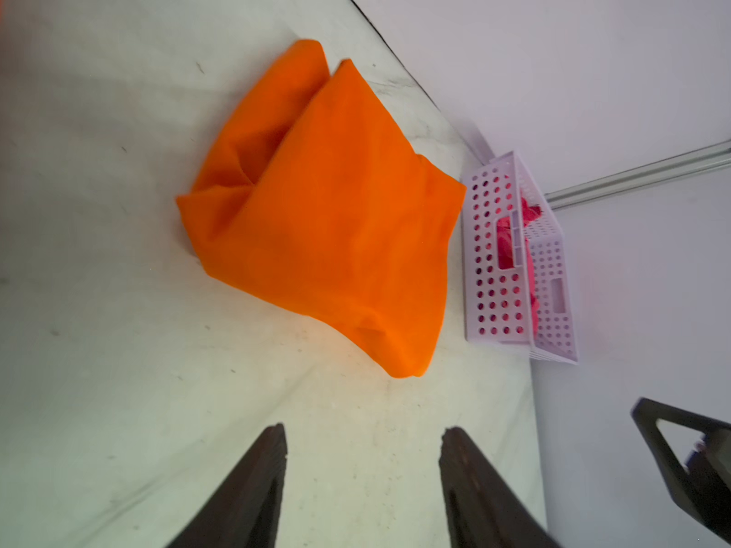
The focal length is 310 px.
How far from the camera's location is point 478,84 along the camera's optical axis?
1.295 ft

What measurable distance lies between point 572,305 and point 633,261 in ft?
0.41

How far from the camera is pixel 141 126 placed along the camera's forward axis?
0.16 metres

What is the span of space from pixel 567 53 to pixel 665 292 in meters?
0.43

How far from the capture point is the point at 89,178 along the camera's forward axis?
13.7 centimetres

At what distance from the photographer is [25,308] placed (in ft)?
0.39

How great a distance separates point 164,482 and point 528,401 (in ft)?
1.91

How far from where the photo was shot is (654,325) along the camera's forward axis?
0.53m

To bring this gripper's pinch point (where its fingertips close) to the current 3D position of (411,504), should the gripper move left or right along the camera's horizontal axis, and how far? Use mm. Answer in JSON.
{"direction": "right", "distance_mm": 40}

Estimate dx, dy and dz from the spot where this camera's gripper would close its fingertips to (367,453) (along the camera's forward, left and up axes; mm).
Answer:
(145, -1, -82)

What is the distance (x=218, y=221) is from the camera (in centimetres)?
14.6

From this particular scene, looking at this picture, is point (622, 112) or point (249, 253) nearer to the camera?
point (249, 253)

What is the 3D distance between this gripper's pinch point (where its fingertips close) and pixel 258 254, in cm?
9.6

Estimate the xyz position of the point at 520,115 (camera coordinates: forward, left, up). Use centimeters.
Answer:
(44.5, -22.7, 21.8)

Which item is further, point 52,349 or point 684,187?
point 684,187

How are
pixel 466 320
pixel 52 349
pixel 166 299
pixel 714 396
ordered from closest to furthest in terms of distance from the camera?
pixel 52 349
pixel 166 299
pixel 466 320
pixel 714 396

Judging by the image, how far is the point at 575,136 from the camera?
48.5cm

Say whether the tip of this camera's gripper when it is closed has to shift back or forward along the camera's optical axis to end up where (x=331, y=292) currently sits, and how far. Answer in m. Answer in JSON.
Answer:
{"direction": "forward", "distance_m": 0.079}

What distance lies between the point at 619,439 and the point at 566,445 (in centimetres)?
8.4

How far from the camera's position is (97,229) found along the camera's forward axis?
137mm

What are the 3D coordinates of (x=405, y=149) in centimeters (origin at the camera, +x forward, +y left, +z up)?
(24.6, -3.2, 9.4)

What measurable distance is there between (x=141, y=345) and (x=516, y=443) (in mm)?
529

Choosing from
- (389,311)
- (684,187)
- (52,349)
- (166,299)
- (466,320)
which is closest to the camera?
(52,349)

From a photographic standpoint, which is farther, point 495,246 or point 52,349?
point 495,246

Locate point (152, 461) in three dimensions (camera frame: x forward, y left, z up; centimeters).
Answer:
(14.1, 9.6, -8.0)

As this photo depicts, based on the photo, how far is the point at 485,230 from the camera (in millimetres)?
414

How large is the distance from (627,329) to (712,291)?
4.92 inches
